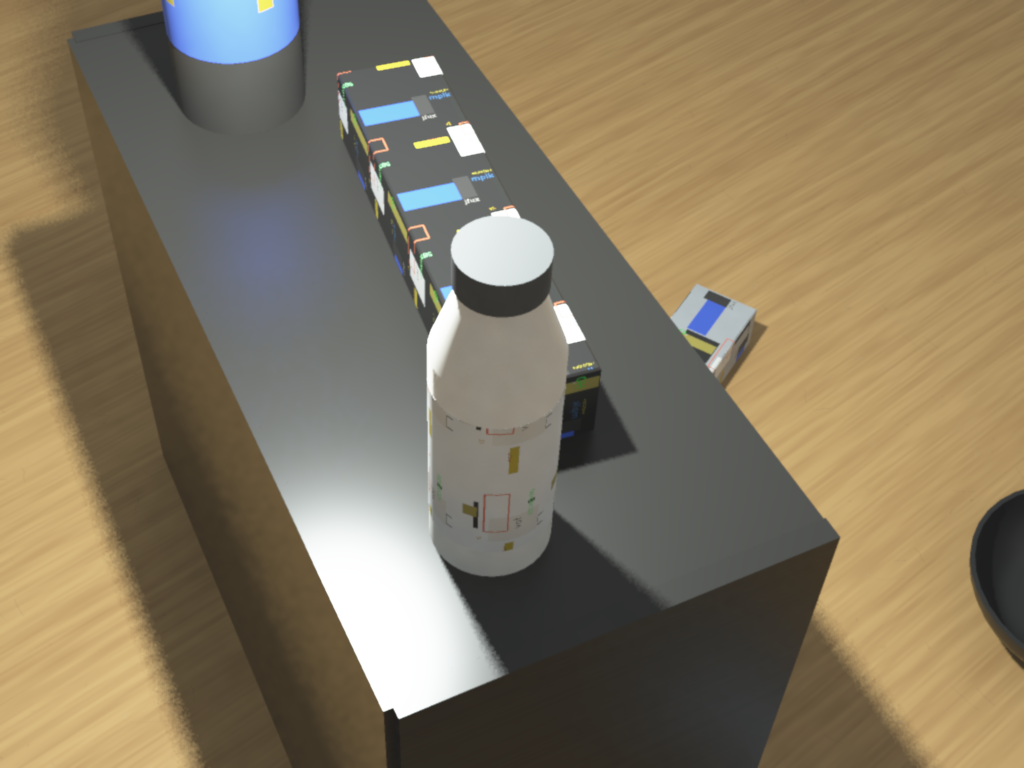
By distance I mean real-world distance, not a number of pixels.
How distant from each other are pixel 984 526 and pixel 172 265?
1.767 feet

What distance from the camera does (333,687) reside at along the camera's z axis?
1.827ft

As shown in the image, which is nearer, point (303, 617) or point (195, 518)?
point (303, 617)

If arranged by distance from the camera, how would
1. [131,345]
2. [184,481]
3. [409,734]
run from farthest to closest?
[131,345], [184,481], [409,734]

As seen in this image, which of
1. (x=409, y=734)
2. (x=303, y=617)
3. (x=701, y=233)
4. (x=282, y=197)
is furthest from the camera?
(x=701, y=233)

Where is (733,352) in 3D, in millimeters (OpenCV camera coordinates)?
(156, -22, 1006)

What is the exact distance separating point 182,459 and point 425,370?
1.031 feet

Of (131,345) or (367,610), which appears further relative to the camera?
(131,345)

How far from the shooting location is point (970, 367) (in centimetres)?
103.4

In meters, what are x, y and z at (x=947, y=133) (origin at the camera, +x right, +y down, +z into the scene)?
(0.371, -0.213, 1.214)

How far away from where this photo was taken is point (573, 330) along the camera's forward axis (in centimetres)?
53.6

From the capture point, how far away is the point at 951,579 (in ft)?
2.985

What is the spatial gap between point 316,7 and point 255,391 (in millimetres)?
262

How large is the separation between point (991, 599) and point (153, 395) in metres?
0.533

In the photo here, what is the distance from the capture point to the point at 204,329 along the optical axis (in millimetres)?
579

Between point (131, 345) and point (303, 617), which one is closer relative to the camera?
point (303, 617)

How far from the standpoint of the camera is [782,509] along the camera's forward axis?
52.9cm

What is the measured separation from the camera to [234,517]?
68.5cm

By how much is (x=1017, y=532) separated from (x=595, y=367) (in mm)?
496

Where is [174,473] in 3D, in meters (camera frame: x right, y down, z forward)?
(-0.216, 0.057, 0.914)

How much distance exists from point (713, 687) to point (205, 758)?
36.3cm

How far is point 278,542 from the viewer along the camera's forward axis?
572 millimetres

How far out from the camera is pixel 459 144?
0.606 metres
